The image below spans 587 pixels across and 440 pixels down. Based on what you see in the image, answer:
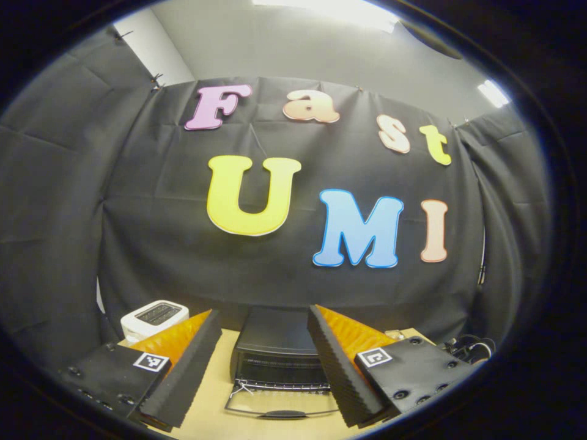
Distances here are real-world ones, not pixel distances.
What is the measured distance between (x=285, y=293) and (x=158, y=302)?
446 mm

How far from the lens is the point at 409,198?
74.5 centimetres

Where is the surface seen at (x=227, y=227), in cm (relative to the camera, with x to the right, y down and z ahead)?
(-22.9, 2.7, 64.8)

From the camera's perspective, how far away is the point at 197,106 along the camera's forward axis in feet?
2.343

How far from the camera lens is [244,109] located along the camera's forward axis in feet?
2.406

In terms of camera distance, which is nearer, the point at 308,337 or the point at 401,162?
the point at 308,337

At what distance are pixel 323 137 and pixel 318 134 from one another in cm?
2.5

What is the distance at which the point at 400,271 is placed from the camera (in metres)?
0.691

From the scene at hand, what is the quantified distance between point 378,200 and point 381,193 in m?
0.038

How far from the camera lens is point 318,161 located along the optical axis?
727 mm

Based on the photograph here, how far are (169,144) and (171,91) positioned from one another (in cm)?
45.4

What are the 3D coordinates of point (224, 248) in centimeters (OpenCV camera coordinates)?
(-24.0, 11.3, 64.4)

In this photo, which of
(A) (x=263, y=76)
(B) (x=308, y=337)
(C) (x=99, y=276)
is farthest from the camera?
(A) (x=263, y=76)

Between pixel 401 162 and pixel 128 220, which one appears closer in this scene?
pixel 128 220

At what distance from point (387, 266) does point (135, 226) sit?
3.379 feet

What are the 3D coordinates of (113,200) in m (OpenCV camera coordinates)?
(-0.772, -0.108, 0.579)

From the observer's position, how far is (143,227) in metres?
0.606

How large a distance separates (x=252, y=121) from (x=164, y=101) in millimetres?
557

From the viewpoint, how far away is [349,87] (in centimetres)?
78.8

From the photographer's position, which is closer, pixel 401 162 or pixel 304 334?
pixel 304 334

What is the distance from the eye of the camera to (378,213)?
2.357 feet

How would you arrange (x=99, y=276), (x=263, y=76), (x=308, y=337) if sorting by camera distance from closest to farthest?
1. (x=308, y=337)
2. (x=99, y=276)
3. (x=263, y=76)

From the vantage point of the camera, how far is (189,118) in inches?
27.78
